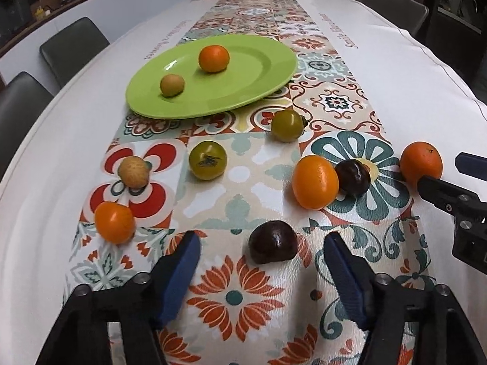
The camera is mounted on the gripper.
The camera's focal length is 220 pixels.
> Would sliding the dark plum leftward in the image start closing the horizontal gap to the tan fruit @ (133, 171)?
yes
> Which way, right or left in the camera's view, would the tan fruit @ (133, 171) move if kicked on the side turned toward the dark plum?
left
